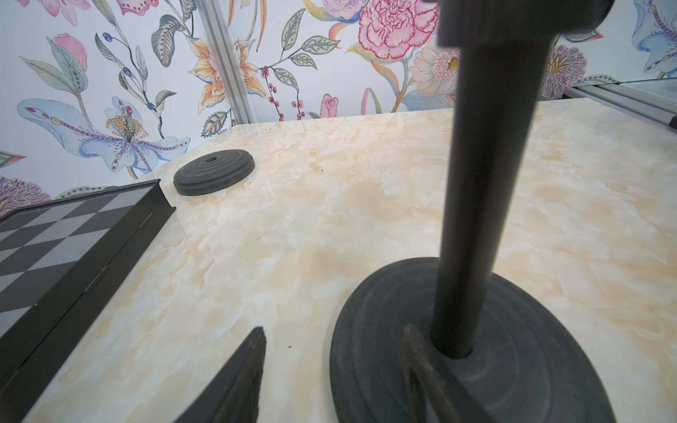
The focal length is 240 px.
How far should I advance the hand so its fingertips are level with the chessboard seen at column 74, row 244, in cm? Leave out the unit.
9.1

Is the black ribbed disc seen at column 219, row 169 within a radius of 52 cm around the gripper fingertips?
yes

can u tell if the chessboard seen at column 74, row 244 is left or right of gripper
left

